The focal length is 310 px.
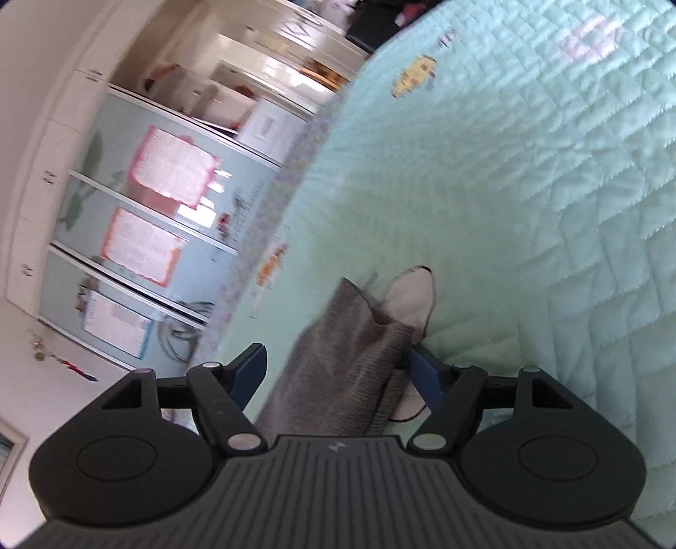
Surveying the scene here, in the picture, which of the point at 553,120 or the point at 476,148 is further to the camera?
the point at 476,148

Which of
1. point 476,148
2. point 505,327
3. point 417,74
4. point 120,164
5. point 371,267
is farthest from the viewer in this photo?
point 120,164

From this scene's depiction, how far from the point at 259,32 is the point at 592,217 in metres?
3.231

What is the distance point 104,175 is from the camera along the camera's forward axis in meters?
1.780

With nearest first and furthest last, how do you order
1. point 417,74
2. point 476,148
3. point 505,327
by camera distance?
point 505,327, point 476,148, point 417,74

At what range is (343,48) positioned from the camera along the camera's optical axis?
6.413 ft

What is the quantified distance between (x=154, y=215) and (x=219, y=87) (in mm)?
1267

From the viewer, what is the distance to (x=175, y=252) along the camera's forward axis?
2139 mm

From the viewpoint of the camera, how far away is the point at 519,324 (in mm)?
96

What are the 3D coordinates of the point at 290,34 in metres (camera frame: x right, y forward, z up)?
(-0.411, 2.094, 2.063)

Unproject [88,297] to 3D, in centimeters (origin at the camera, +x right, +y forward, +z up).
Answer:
(-205.3, 197.6, -17.5)

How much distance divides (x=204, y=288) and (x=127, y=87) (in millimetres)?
1816

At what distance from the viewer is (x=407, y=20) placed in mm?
1040

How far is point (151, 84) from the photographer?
5.827 feet

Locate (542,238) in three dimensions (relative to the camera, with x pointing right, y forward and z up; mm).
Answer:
(76, 99, 14)

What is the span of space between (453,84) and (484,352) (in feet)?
0.690

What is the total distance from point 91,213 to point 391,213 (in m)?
2.566

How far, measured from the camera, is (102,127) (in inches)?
65.18

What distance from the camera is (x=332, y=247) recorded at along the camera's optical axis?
0.292 m

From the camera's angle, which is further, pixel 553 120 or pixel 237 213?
pixel 237 213

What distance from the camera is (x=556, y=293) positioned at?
0.284 feet

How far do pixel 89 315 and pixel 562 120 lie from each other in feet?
9.640

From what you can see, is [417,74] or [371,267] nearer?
[371,267]
